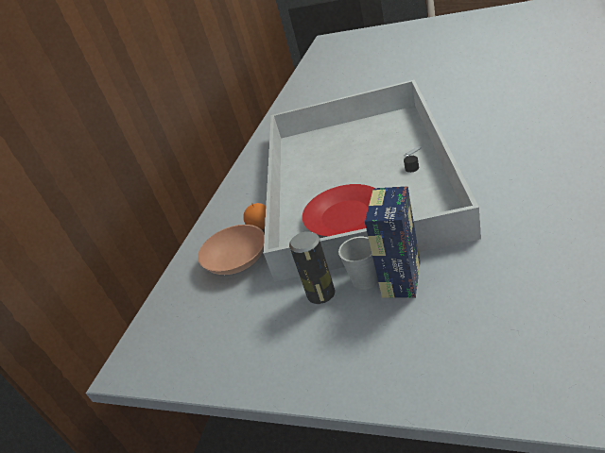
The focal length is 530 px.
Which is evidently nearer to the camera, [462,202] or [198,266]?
[462,202]

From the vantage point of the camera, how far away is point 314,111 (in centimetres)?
146.8

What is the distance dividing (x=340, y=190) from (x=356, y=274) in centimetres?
31.4

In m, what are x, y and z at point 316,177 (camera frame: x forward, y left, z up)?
(1.301, -0.033, 0.119)

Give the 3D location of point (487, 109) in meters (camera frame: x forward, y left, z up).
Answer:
(1.356, -0.470, 0.297)

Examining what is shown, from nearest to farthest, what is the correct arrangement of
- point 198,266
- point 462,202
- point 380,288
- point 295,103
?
point 380,288, point 462,202, point 198,266, point 295,103

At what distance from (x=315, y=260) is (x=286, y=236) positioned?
25.3 centimetres

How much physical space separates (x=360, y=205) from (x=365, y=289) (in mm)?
253

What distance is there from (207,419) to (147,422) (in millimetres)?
288

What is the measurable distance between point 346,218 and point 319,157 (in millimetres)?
296

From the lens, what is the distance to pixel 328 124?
1.49m

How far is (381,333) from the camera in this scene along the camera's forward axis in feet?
2.88

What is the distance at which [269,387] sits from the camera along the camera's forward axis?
0.85m

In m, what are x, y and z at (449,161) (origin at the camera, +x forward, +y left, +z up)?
(1.103, -0.304, 0.134)

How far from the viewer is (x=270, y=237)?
105.8 centimetres

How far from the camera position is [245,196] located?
132.1 cm

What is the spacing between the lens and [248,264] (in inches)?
41.58

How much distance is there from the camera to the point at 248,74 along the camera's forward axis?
1876 millimetres

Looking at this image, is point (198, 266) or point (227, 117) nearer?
point (198, 266)

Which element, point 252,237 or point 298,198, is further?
point 298,198

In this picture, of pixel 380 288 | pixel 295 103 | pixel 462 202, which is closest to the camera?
pixel 380 288

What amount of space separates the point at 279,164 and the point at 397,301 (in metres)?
0.58

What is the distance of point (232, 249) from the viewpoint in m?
1.16
